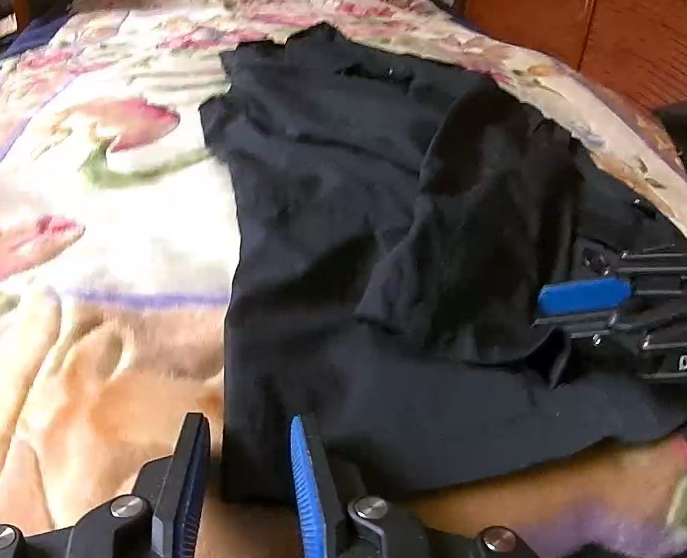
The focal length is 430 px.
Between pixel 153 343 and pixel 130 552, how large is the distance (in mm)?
120

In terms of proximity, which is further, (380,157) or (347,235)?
(380,157)

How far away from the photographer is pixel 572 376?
166 mm

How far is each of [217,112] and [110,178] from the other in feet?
0.384

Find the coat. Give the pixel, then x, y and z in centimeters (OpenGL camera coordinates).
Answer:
(331,247), at (-0.6, 1.6, -21.6)

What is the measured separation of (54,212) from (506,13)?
5.534ft

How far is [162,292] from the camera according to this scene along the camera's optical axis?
0.197m

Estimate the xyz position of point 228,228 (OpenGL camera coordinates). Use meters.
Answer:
(-0.067, 0.031, -0.246)

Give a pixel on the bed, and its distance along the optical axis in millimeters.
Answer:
[41, 289], 180 millimeters

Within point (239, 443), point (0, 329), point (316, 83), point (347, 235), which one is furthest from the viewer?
point (316, 83)

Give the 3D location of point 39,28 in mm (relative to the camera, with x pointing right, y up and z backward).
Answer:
(-735, 700, -771)

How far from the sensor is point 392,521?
7.2 centimetres

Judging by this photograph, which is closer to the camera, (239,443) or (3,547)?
(3,547)

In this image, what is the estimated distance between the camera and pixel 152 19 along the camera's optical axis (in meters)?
0.854

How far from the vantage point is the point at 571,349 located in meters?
0.166

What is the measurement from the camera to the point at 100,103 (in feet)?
1.264

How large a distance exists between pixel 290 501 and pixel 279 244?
13.3 centimetres

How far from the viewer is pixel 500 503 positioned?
0.408 feet

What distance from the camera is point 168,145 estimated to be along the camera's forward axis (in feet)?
1.050
